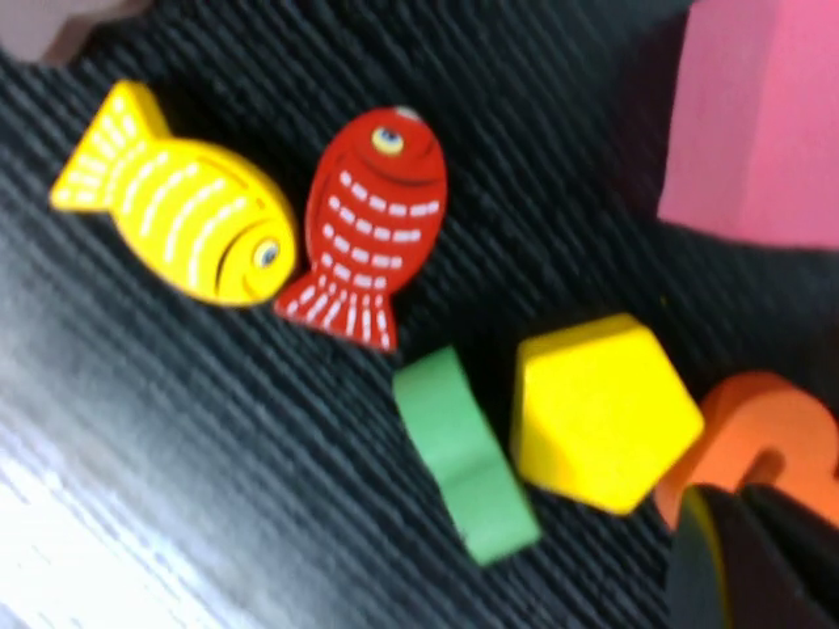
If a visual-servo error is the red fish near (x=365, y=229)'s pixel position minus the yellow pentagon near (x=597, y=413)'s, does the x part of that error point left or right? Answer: left
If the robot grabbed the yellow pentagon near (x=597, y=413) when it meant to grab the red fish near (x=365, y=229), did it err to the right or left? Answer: right
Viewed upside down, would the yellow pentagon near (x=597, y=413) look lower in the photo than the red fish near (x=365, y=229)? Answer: no
